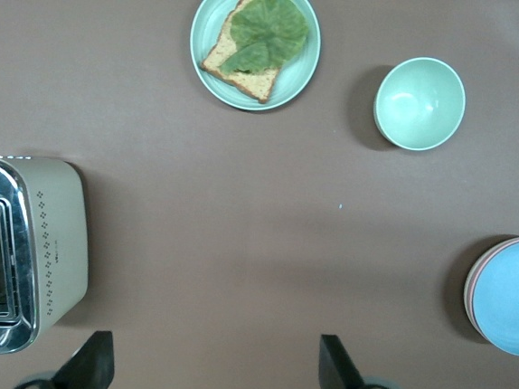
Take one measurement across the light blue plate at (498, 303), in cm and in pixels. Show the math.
Real size ≈ 16.7 cm
Opposite edges: (498, 251), (498, 346)
Apparent size = 346 - 251 = 95 px
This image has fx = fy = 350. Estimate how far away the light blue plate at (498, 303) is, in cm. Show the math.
Depth = focal length * real size / apparent size = 350 * 16.7 / 95 = 61.5 cm
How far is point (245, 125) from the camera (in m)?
0.576
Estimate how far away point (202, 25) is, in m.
0.545
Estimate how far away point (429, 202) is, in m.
0.599
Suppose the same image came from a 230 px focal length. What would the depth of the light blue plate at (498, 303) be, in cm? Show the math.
Depth = focal length * real size / apparent size = 230 * 16.7 / 95 = 40.4 cm
